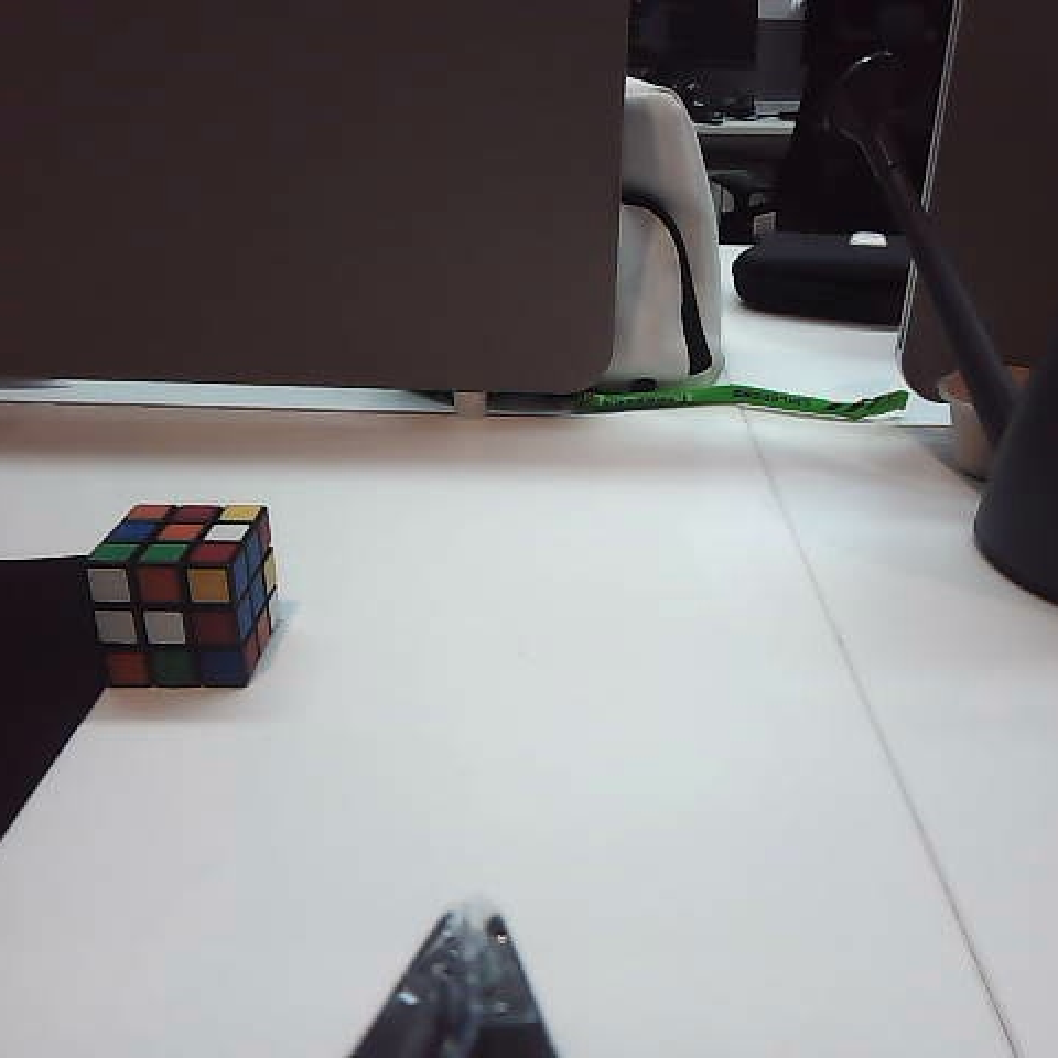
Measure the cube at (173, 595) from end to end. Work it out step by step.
True size ~ 7.3 cm
Edge pixels: (91, 595), (274, 595)
Apparent size = 274 - 91 = 183 px
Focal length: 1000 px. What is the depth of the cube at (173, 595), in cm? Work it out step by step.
Distance from the camera = focal length * true size / apparent size = 1000 * 7.3 / 183 = 39.9 cm
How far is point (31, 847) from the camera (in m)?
0.33
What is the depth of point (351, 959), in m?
0.29
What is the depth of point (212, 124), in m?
0.63
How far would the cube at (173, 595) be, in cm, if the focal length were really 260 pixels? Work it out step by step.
Distance from the camera = focal length * true size / apparent size = 260 * 7.3 / 183 = 10.4 cm
